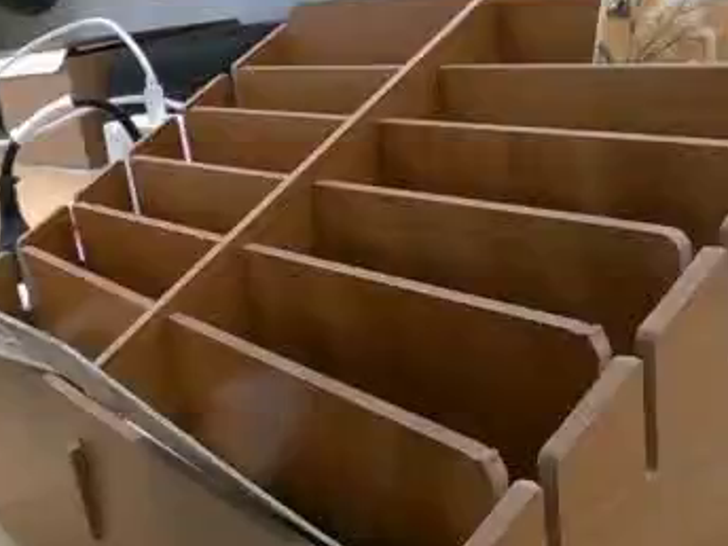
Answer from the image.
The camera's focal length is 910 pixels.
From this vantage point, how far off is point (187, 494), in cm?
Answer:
That's 16.0 cm.
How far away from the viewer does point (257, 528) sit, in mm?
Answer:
Approximately 144 mm.
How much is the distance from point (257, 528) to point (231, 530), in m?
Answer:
Around 0.009 m.
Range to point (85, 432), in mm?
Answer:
192 mm.
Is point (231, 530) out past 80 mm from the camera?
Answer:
yes
